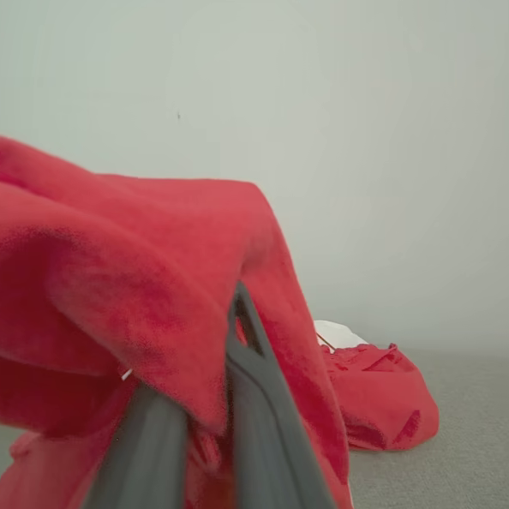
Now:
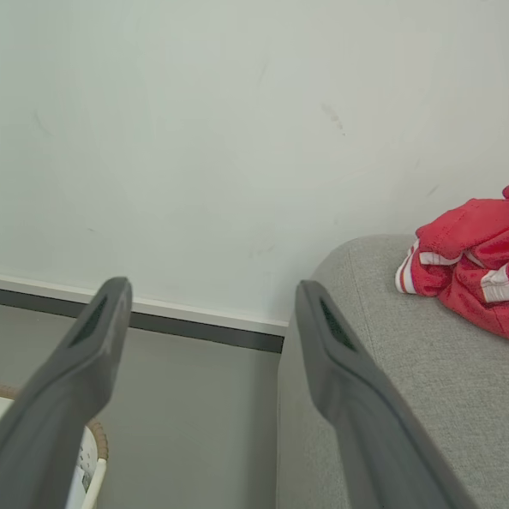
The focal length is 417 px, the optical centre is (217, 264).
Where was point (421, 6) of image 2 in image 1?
[238, 142]
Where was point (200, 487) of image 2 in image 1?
out of view
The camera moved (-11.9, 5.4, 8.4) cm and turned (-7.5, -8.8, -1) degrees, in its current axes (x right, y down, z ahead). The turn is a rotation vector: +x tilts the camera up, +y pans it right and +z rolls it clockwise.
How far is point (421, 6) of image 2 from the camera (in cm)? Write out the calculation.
Same point in image 1: (238, 142)
Lens distortion: too large to triangulate
Estimated depth ≈ 48.7 cm
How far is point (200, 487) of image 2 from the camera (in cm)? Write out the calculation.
Same point in image 1: out of view, so can't triangulate
Estimated depth ≈ 56.5 cm
